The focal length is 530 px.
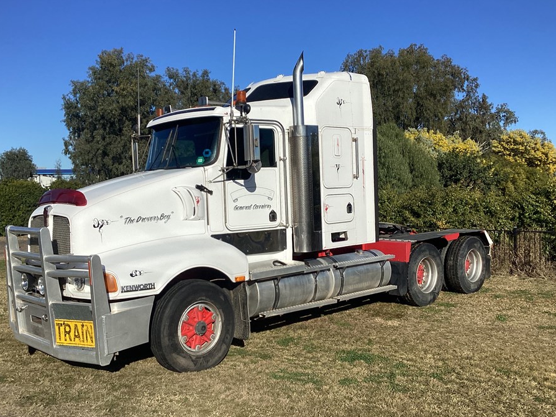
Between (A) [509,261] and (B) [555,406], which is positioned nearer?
(B) [555,406]

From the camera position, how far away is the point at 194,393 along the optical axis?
5.16m

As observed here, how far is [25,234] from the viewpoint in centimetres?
576

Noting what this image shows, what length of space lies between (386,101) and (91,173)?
21705mm

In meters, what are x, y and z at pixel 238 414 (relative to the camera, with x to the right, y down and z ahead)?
(-0.35, 1.81, 4.71)

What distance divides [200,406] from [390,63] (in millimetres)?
37737

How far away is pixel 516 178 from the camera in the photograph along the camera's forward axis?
81.0 feet

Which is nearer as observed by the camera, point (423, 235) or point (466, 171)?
point (423, 235)

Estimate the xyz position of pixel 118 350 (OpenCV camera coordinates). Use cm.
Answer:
(-153, 137, 512)

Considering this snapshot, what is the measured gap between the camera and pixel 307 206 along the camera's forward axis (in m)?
7.03

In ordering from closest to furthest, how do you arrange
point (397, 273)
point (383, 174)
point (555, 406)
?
point (555, 406) → point (397, 273) → point (383, 174)

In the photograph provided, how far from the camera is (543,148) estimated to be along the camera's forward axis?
1323 inches

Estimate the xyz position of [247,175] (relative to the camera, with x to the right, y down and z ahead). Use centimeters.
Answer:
(-38, -41, 660)

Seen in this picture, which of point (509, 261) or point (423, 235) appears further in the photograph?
point (509, 261)

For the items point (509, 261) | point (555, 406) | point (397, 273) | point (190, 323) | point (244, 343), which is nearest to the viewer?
point (555, 406)

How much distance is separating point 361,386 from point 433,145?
1036 inches

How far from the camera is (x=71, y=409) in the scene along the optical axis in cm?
486

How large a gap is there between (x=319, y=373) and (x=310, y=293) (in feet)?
5.01

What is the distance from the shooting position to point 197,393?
203 inches

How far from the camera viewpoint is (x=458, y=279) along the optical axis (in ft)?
30.6

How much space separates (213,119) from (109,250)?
202 cm

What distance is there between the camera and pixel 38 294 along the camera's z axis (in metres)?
5.82

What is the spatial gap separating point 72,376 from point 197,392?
5.07 feet
